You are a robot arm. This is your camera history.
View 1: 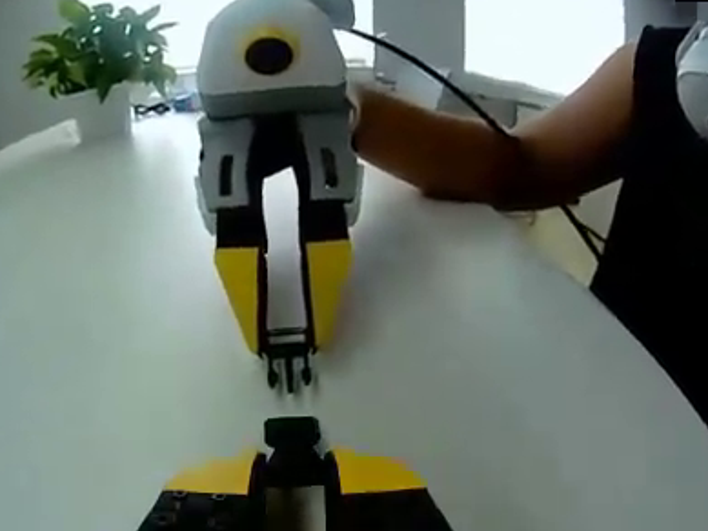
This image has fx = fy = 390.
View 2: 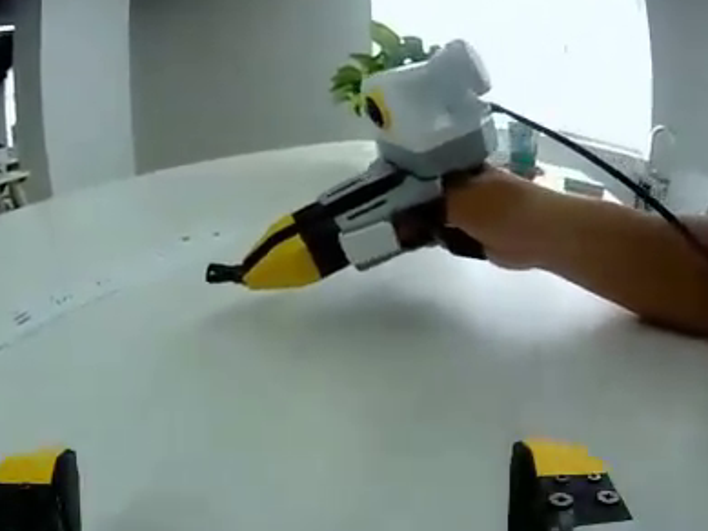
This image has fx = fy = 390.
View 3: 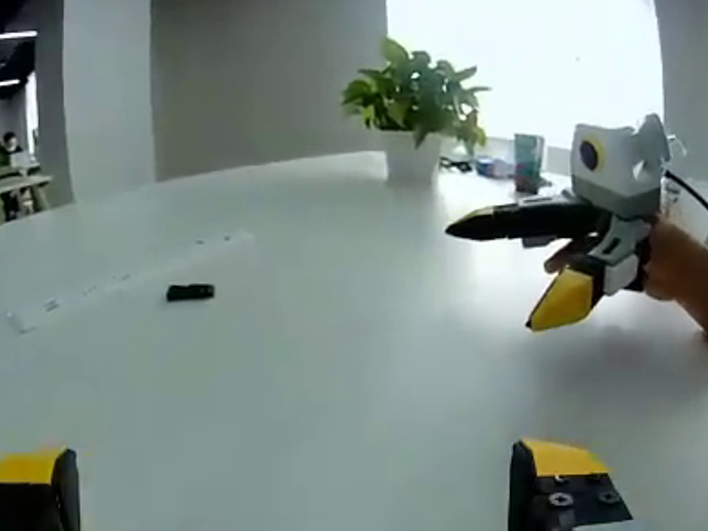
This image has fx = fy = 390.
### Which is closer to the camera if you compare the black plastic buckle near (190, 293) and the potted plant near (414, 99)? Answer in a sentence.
Between the black plastic buckle near (190, 293) and the potted plant near (414, 99), the lens is nearest to the black plastic buckle.

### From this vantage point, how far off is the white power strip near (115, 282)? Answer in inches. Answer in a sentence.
The white power strip near (115, 282) is at a depth of 13.2 in.

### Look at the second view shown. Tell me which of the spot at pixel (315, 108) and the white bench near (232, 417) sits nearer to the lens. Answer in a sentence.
Weighing the spot at pixel (315, 108) against the white bench near (232, 417) for camera distance, the nearer is the white bench near (232, 417).

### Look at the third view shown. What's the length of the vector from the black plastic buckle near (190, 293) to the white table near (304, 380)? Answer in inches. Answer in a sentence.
From the black plastic buckle near (190, 293) to the white table near (304, 380) it is 6.0 in.

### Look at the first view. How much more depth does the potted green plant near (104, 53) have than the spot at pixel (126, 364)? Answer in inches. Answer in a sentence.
Measured from the camera, the potted green plant near (104, 53) sits behind the spot at pixel (126, 364) by 17.1 in.

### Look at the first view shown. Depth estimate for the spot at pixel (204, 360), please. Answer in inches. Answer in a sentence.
The distance between the lens and the spot at pixel (204, 360) is 7.0 in.

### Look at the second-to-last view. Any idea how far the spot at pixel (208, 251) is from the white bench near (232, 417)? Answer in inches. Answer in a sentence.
The straight-line distance between the spot at pixel (208, 251) and the white bench near (232, 417) is 9.5 in.

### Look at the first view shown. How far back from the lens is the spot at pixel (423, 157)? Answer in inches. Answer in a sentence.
Looking through the camera, the spot at pixel (423, 157) is about 13.6 in away.

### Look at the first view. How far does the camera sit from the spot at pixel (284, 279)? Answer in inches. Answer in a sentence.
Along the camera's viewing axis, the spot at pixel (284, 279) is 9.7 in out.

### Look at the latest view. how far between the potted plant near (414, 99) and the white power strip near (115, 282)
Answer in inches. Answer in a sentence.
The actual distance between the potted plant near (414, 99) and the white power strip near (115, 282) is close to 29.7 in.

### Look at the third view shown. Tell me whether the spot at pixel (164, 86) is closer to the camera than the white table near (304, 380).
nope

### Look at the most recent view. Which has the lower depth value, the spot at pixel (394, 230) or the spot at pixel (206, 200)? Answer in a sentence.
Comparing how far the spot at pixel (394, 230) and the spot at pixel (206, 200) are from the camera, the nearer is the spot at pixel (394, 230).

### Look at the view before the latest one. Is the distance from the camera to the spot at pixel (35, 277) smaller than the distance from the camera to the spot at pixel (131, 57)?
yep

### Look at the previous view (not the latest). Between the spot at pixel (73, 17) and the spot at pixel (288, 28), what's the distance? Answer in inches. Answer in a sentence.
The spot at pixel (73, 17) and the spot at pixel (288, 28) sit about 57.1 in from each other.

